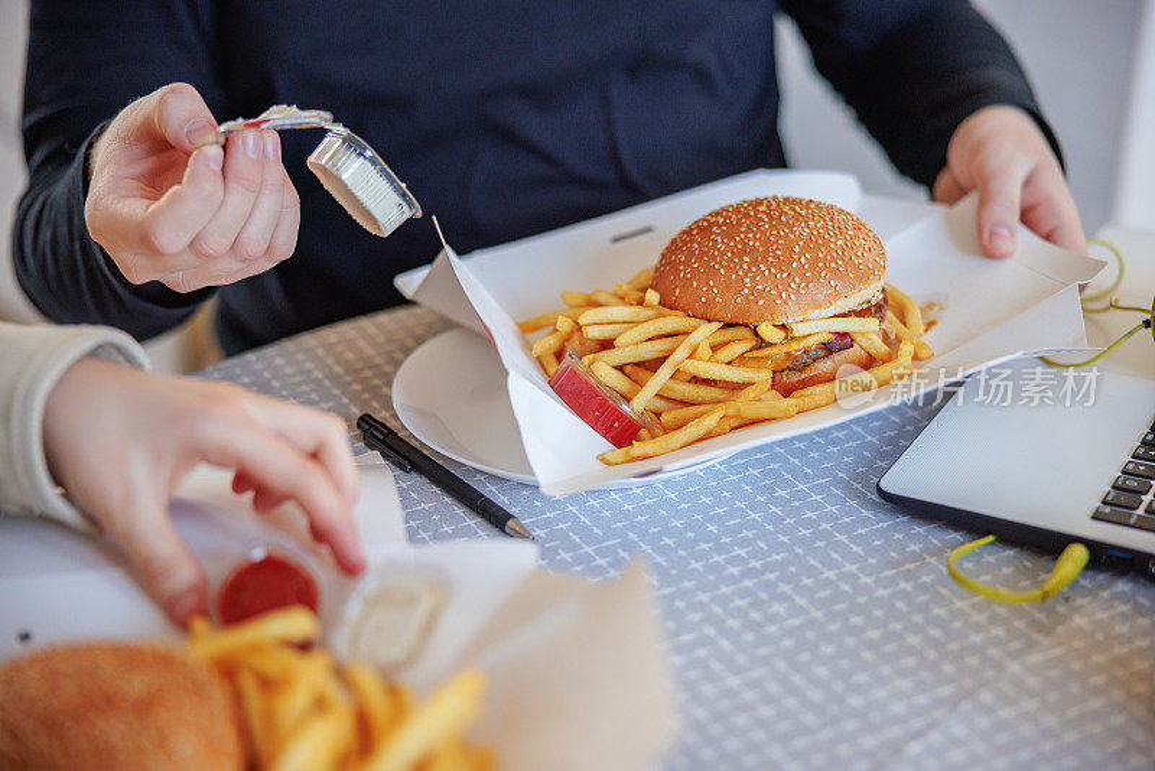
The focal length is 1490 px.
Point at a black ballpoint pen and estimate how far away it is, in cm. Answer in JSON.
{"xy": [436, 475], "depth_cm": 69.2}
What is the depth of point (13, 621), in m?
0.56
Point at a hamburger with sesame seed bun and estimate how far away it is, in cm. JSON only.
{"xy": [780, 277], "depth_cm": 74.5}
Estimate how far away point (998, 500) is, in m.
0.64
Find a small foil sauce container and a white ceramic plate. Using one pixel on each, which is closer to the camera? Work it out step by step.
Small foil sauce container: pixel (341, 166), depth: about 67.0 cm
White ceramic plate: pixel (474, 409), depth: about 73.9 cm
Depths: 67.0 < 73.9
Closer: small foil sauce container
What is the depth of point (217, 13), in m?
0.90
